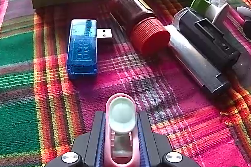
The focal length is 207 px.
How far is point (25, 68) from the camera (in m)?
0.156
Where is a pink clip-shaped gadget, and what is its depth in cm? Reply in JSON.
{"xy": [121, 132], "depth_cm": 10.2}
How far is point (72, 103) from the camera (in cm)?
13.7
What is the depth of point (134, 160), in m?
0.094
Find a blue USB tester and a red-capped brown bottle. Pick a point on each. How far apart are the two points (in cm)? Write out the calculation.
Blue USB tester: at (82, 47), depth ~ 15.3 cm
Red-capped brown bottle: at (139, 22), depth ~ 15.6 cm
Gap across the image ~ 4.7 cm
Depth gap = 15.6 - 15.3 = 0.3 cm
Straight-line distance = sqrt(gap across the image**2 + depth gap**2) = sqrt(4.7**2 + 0.3**2) = 4.7 cm
